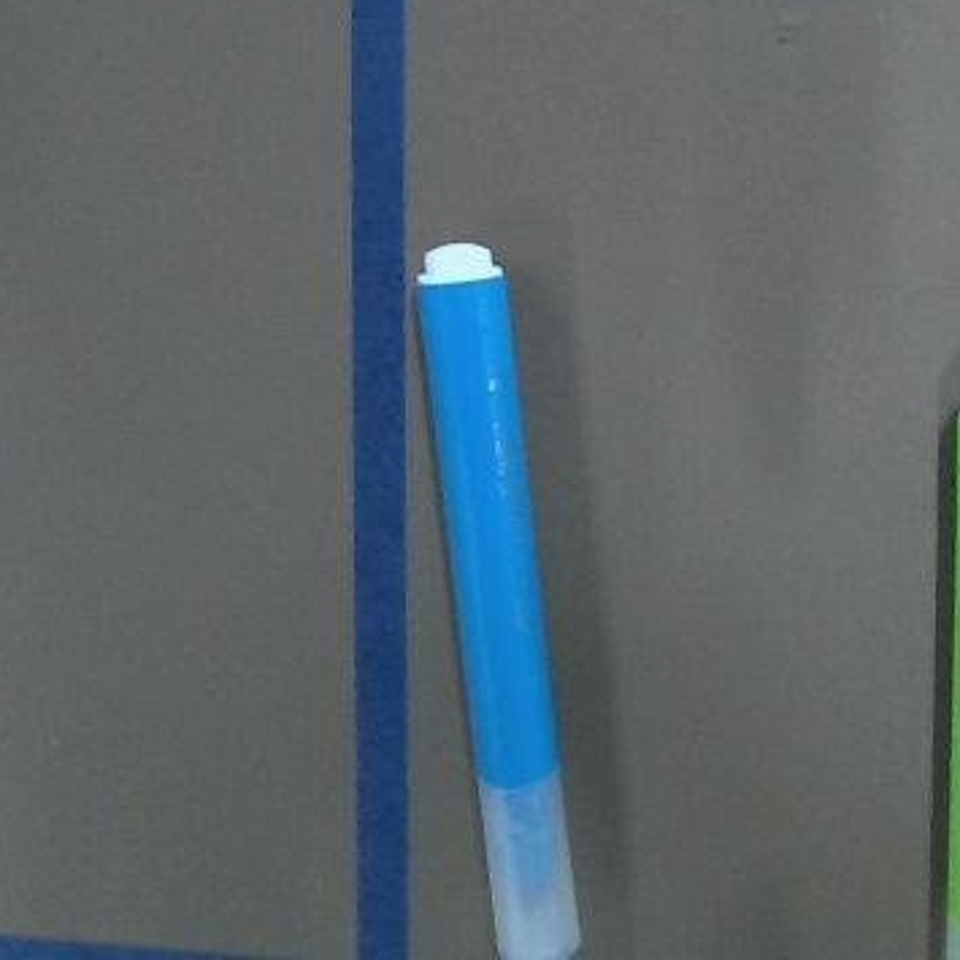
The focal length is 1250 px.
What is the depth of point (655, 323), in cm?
23.3
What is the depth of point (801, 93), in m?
0.23
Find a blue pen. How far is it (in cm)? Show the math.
Position in the image: (463, 290)
Endpoints: (454, 607), (540, 597)
Span in the image = sqrt((540 - 454)**2 + (607 - 597)**2) = 87 px
Actual span ~ 1.6 cm
Depth = focal length * actual span / span in the image = 1250 * 1.6 / 87 = 23.0 cm
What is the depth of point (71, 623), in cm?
24.6
